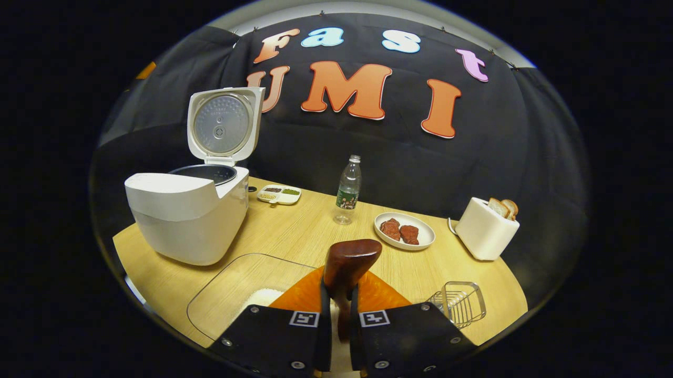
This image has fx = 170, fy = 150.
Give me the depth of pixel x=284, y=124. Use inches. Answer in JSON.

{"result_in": 27.0}

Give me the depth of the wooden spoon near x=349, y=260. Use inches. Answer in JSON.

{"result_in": 3.1}

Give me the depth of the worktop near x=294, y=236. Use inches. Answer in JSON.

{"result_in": 16.0}

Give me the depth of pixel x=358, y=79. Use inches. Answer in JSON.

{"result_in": 21.3}

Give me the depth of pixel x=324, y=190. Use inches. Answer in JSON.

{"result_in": 30.0}

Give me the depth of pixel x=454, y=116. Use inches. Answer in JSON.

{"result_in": 20.3}

